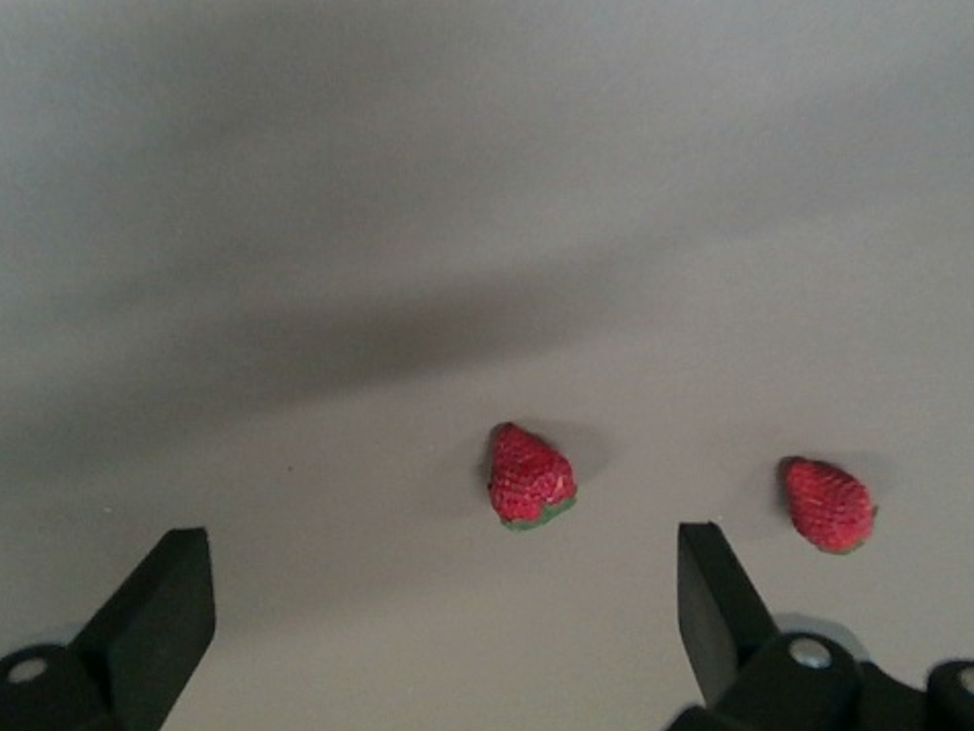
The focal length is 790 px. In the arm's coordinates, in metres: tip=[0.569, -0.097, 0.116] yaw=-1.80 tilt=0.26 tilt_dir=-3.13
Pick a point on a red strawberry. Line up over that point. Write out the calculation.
Red strawberry: pixel (530, 478)
Spot straight below the gripper: (440, 299)
Error right in the image ≈ 0.030 m
Error up in the image ≈ -0.061 m
Image right, in the arm's axes = (cos(yaw), sin(yaw)) = (cos(-1.80), sin(-1.80)) = (-0.227, -0.974)
Image up, in the arm's axes = (-sin(yaw), cos(yaw)) = (0.974, -0.227)
Move = error right · image right + error up · image up = 0.030 · (-0.227, -0.974) + (-0.061) · (0.974, -0.227) = (-0.066, -0.015) m
New position = tip + move = (0.569, -0.097) + (-0.066, -0.015) = (0.503, -0.112) m
Length of the move = √((-0.066)² + (-0.015)²) = 0.068 m
Lined up before the move (within 0.02 m)? 0.068 ≥ 0.02, so no
